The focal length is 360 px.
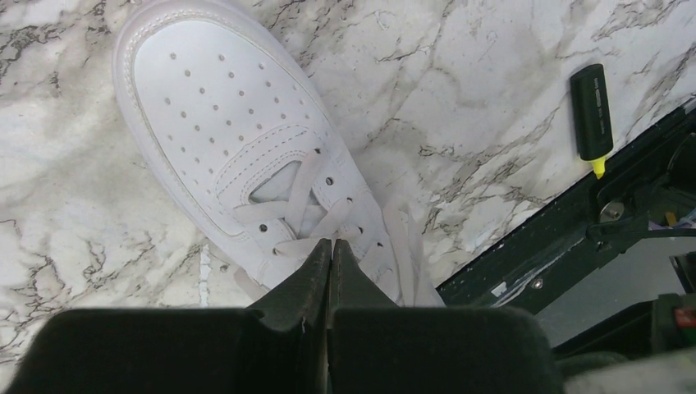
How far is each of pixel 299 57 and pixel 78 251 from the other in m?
0.175

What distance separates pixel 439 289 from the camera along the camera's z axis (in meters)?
0.327

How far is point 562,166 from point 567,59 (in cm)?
9.0

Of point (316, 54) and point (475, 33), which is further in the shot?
point (475, 33)

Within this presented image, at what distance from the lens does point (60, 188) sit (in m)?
0.194

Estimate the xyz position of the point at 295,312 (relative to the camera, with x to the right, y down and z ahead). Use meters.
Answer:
(-0.012, 0.024, 0.075)

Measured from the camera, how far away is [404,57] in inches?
8.68

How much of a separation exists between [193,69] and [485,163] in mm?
217

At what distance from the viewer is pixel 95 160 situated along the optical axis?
193 mm

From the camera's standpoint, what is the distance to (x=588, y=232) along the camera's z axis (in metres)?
0.349

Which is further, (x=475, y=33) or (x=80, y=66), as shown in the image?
(x=475, y=33)

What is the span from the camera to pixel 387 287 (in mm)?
163

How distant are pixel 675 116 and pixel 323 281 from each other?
1.287ft

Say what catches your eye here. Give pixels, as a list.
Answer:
- crossed laces (287,213)

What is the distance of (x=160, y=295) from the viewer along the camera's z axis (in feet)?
0.790

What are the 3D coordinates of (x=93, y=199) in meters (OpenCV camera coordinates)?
(-0.148, -0.001, 0.202)

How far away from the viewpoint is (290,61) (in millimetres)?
165
